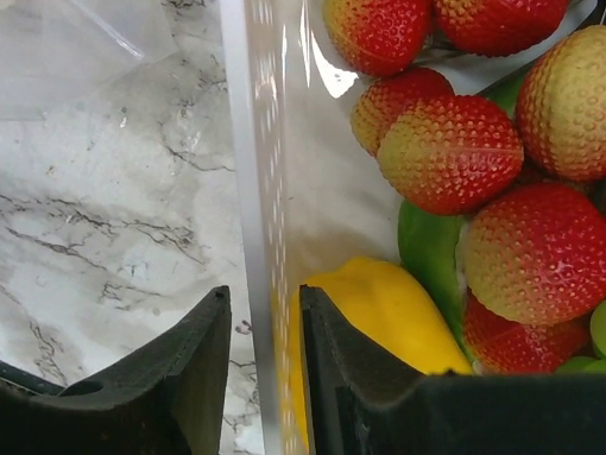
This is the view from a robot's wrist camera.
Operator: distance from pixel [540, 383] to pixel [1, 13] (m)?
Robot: approx. 0.216 meters
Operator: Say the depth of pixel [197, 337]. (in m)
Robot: approx. 0.099 meters
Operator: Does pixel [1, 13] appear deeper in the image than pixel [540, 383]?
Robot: yes
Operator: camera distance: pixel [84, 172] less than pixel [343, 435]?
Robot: no
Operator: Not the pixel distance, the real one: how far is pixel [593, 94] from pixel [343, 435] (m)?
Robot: approx. 0.098 meters
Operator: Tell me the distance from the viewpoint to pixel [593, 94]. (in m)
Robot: approx. 0.110 meters
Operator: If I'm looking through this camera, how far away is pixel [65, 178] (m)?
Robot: approx. 0.201 meters
